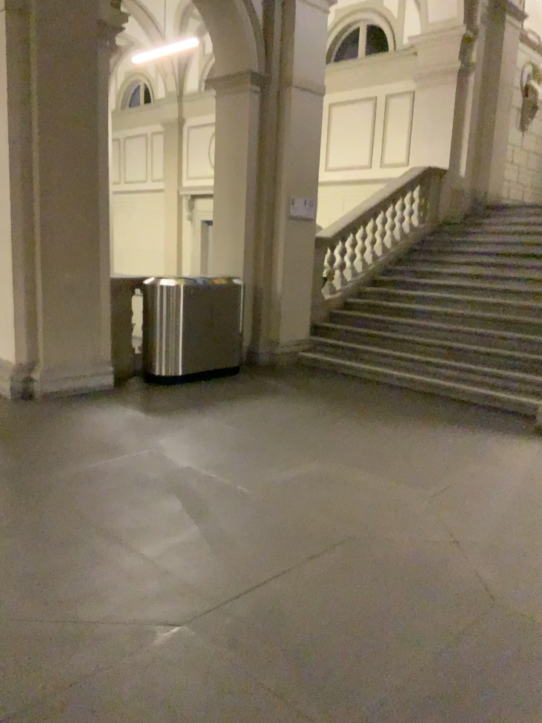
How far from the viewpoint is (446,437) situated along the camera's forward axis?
4484 mm

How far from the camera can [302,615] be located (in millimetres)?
2271

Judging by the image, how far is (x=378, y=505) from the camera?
3.30 m

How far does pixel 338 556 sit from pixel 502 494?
1295 millimetres

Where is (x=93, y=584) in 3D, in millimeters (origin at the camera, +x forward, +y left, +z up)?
(2414, 709, -926)

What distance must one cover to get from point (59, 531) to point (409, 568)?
162 cm

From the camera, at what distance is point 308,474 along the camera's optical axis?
370cm

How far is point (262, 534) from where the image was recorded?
292 cm

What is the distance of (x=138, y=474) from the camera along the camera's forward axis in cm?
356

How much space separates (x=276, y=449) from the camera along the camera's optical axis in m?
4.12

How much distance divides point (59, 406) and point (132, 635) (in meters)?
3.06

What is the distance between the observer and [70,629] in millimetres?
2135

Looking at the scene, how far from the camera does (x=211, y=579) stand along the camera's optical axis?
8.21 feet

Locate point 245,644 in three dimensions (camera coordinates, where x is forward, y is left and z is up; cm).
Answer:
(210, 8, -101)

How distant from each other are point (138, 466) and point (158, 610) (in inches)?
59.0

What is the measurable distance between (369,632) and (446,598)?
1.40ft

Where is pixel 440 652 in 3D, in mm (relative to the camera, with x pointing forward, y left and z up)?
(2105, -596, -1044)
